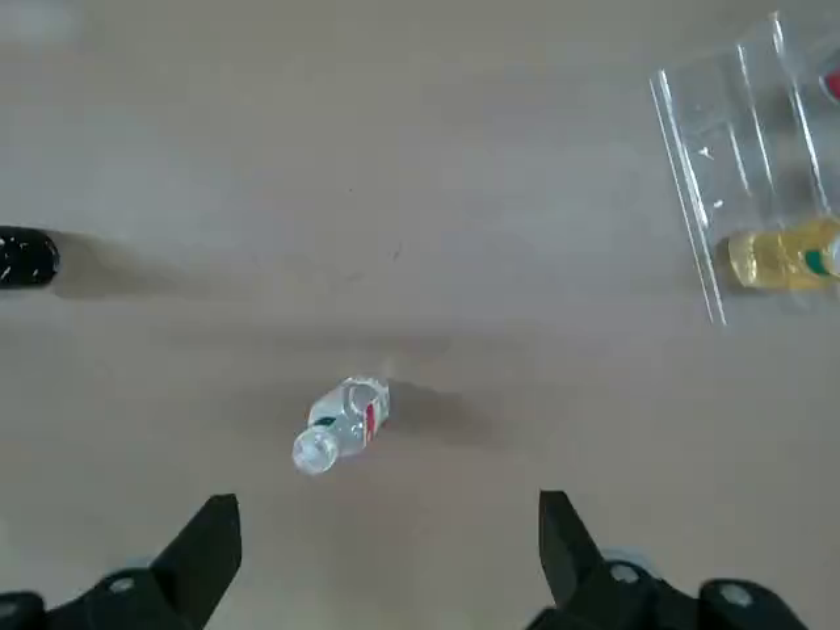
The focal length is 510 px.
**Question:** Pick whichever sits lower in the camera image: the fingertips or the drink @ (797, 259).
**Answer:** the fingertips

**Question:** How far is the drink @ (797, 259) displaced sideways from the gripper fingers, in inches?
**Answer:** right: 13.1 inches

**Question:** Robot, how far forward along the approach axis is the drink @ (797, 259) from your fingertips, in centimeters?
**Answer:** 29.3 centimeters

